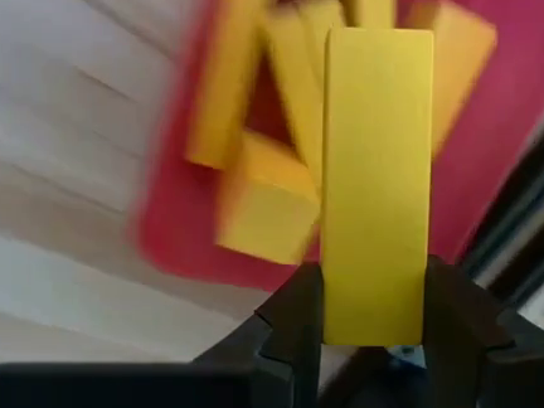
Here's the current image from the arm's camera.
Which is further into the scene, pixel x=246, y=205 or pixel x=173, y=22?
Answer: Pixel x=173, y=22
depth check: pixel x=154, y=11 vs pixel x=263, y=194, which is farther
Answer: Pixel x=154, y=11
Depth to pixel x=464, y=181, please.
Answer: 17.1 cm
